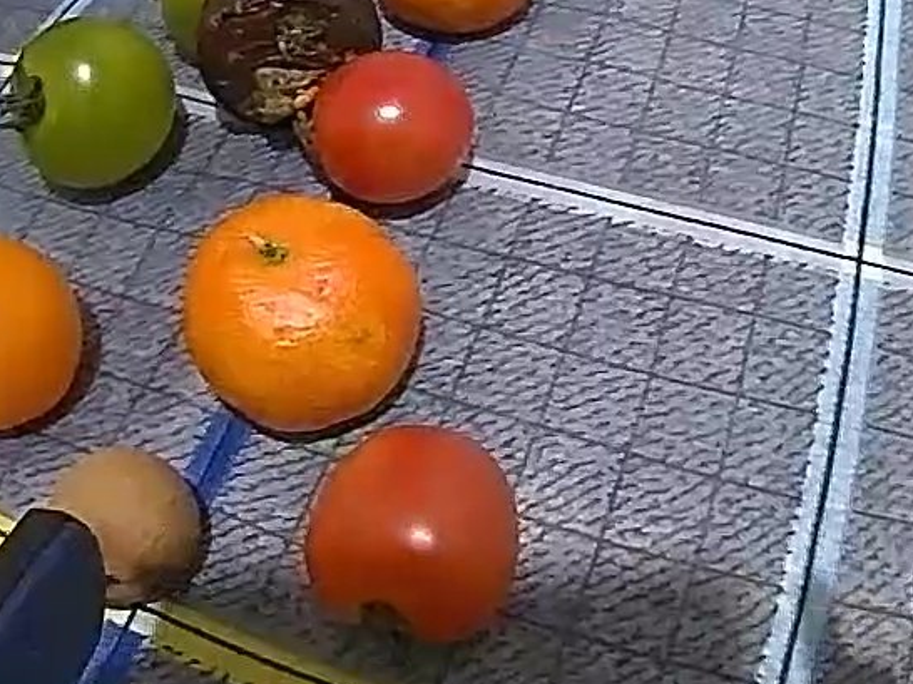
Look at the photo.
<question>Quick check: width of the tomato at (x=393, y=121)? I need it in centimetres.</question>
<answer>That'd be about 3.1 centimetres.</answer>
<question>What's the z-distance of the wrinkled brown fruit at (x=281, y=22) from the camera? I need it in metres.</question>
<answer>Around 0.199 metres.</answer>
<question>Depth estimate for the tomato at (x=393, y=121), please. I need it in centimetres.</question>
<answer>The tomato at (x=393, y=121) sits about 19.2 centimetres away.</answer>
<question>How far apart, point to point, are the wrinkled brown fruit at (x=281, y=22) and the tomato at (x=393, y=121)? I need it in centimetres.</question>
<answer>About 3.2 centimetres, straight-line.</answer>
